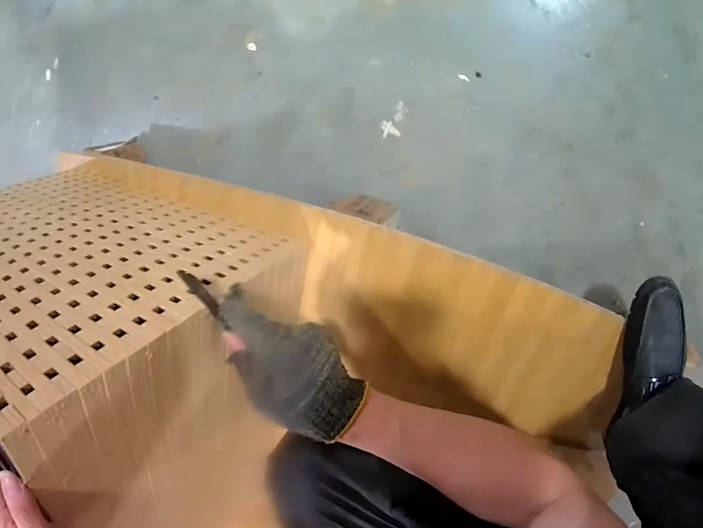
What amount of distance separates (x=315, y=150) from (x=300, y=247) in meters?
0.192

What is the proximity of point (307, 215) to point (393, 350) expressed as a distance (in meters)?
0.209

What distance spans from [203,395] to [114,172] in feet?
1.476

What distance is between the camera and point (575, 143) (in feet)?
1.589

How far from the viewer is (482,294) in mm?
448

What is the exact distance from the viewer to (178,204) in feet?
1.721

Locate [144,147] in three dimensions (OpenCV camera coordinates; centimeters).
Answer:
(-41.0, -24.7, 71.1)

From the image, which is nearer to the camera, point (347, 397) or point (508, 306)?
point (347, 397)

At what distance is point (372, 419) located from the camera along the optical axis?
0.991 ft

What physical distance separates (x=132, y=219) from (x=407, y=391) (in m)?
0.436

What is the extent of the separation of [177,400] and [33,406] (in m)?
0.157

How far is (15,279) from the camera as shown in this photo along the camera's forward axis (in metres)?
0.276

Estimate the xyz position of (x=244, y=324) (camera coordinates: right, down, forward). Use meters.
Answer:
(-0.083, 0.047, 0.299)

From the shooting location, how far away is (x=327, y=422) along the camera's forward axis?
11.71 inches

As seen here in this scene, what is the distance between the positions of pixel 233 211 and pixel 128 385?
0.328 metres

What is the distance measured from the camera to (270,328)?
0.299 m

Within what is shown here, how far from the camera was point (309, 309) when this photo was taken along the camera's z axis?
542 mm

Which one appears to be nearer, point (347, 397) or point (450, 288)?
point (347, 397)

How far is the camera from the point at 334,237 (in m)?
0.492

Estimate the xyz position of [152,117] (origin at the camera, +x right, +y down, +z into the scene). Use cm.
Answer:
(-38.4, -30.6, 69.2)
